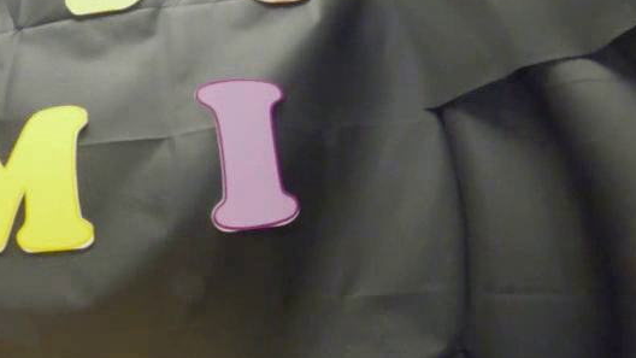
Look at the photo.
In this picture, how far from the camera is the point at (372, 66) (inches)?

30.4

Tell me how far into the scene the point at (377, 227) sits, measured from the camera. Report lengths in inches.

27.8

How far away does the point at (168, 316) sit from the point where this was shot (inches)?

23.3

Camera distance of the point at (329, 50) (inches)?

30.2

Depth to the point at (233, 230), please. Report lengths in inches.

25.3

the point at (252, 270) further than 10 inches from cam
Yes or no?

Yes.

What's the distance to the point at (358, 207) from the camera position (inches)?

28.1

